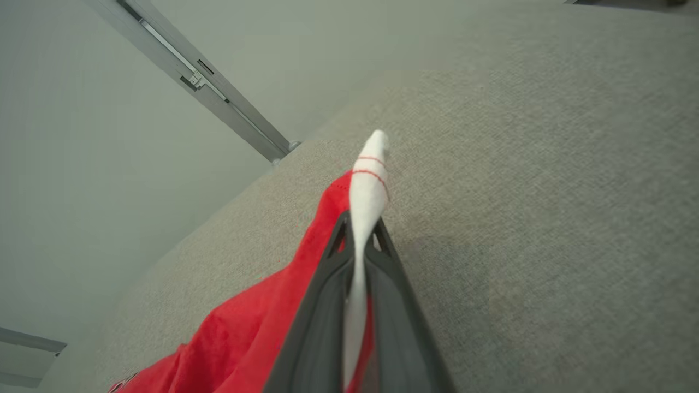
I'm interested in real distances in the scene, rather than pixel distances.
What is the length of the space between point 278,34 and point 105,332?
545mm

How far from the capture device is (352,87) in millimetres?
601

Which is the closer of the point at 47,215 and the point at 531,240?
the point at 531,240

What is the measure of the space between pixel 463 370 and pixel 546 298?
0.052 meters

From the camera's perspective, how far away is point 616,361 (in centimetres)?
10.2

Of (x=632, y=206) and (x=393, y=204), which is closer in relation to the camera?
(x=632, y=206)

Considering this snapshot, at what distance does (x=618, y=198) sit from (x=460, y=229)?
0.256 feet

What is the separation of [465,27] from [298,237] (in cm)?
29.6

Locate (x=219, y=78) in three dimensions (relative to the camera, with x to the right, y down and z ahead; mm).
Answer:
(-246, -218, 508)

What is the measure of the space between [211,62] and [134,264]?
532mm

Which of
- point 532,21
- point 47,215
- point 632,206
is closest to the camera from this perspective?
point 632,206

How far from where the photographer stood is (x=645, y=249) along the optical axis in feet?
0.380

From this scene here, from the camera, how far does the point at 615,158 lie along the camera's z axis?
0.143 metres

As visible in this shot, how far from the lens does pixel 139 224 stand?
0.609m

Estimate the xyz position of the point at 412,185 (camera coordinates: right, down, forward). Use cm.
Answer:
(4.7, -0.6, 20.1)

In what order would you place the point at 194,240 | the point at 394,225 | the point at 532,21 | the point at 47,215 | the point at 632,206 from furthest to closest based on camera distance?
the point at 47,215 > the point at 194,240 > the point at 532,21 > the point at 394,225 > the point at 632,206

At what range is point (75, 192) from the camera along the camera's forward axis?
20.60 inches

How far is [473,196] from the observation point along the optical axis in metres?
0.171

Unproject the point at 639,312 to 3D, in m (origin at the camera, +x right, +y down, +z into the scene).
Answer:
(0.121, 0.049, 0.106)

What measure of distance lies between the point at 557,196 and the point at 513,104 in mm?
86

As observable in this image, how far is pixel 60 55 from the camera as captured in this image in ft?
1.315

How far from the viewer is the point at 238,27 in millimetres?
472
